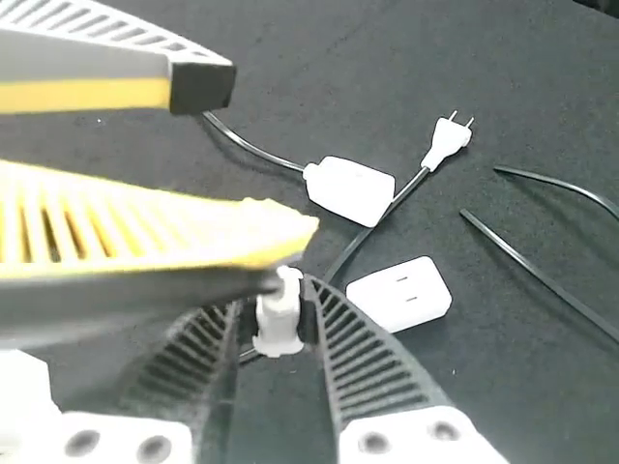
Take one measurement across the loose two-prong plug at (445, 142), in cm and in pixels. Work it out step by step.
True span ≈ 2.0 cm
Edges: (432, 137), (461, 148)
Span in pixels = √((461 − 432)² + (148 − 137)²) = 31 px
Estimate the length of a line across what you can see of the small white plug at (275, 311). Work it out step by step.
True span ≈ 1.2 cm
Edges: (255, 312), (299, 311)
Span in pixels = √((299 − 255)² + (312 − 311)²) = 44 px
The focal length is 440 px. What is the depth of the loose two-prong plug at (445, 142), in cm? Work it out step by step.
Distance from the camera = focal length × true span ÷ span in pixels = 440 × 2.0 ÷ 31 = 28.4 cm
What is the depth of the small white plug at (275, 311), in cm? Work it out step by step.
Distance from the camera = focal length × true span ÷ span in pixels = 440 × 1.2 ÷ 44 = 12.0 cm
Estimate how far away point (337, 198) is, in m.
0.265
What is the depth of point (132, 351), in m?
0.240
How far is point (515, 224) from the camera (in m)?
0.267
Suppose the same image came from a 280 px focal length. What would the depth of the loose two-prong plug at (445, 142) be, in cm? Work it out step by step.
Distance from the camera = focal length × true span ÷ span in pixels = 280 × 2.0 ÷ 31 = 18.1 cm
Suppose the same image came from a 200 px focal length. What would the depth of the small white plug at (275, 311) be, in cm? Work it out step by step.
Distance from the camera = focal length × true span ÷ span in pixels = 200 × 1.2 ÷ 44 = 5.5 cm
